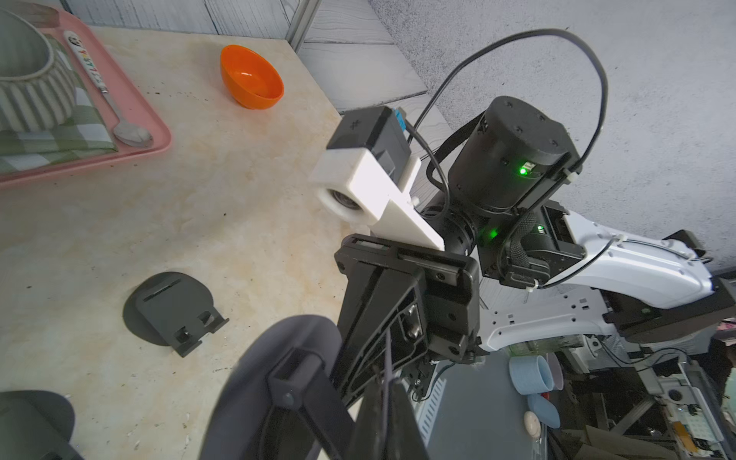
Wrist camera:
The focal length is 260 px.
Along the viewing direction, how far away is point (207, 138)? roughly 43.1 cm
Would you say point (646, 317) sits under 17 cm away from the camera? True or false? false
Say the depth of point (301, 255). roughly 46.7 cm
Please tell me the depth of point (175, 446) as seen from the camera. roughly 27.9 cm
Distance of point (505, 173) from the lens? roughly 15.4 cm
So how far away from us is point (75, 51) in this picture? roughly 34.2 cm
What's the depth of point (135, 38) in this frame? roughly 41.1 cm
